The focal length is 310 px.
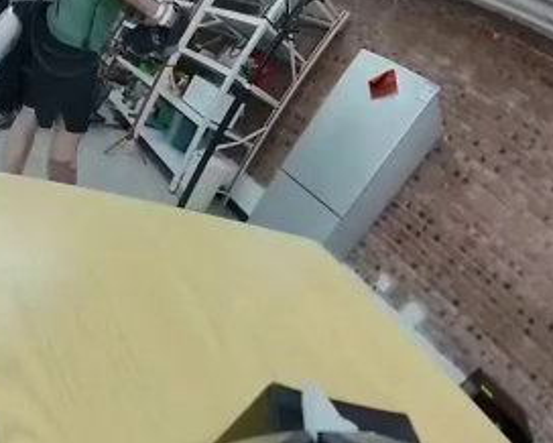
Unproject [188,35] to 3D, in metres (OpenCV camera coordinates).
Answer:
(-0.766, -1.611, 2.502)

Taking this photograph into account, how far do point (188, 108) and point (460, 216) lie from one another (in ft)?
6.94

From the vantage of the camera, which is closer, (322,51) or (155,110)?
(322,51)

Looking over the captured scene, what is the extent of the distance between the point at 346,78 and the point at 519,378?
2.06 metres

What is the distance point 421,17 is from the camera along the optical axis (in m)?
2.06

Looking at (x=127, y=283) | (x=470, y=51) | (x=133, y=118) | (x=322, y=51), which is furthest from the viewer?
(x=133, y=118)

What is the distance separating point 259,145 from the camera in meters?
2.72

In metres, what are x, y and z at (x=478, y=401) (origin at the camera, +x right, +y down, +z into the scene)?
(1.014, 0.875, 1.170)

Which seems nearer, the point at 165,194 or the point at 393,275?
the point at 393,275

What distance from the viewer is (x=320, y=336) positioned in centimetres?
34.4

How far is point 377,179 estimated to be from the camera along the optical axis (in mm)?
1595

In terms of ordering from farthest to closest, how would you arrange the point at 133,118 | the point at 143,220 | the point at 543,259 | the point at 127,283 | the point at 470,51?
the point at 133,118 > the point at 470,51 > the point at 543,259 > the point at 143,220 > the point at 127,283

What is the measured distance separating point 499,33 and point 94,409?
2.68 m

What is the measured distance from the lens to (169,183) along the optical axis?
245.8 centimetres

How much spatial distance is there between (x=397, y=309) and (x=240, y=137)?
6.559 ft

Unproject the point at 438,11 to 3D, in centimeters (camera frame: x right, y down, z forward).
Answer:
(116.6, -165.4, 199.1)

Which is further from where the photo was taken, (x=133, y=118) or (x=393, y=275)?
(x=133, y=118)

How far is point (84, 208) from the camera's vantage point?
0.960ft

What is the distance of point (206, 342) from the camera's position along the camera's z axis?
0.23 m

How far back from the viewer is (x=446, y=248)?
177.2cm

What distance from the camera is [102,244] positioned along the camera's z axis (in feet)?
0.86

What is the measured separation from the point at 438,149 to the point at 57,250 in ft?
7.02

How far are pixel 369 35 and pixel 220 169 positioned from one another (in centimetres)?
160.1
